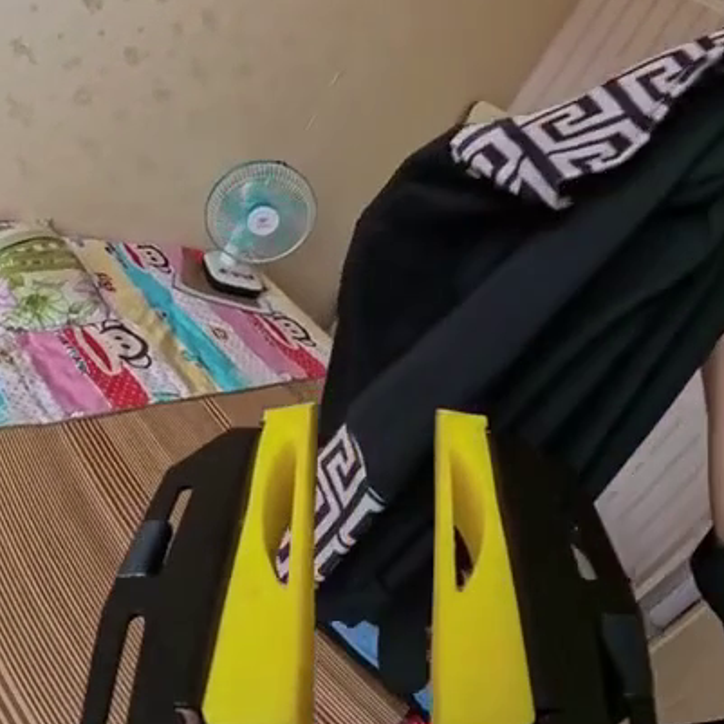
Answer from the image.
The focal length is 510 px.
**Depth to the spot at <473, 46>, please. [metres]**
2.27

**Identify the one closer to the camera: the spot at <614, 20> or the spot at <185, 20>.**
spot at <185, 20>

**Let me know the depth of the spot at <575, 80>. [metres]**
2.61

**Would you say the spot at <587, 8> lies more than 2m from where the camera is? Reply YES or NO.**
YES

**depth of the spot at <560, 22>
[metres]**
2.60

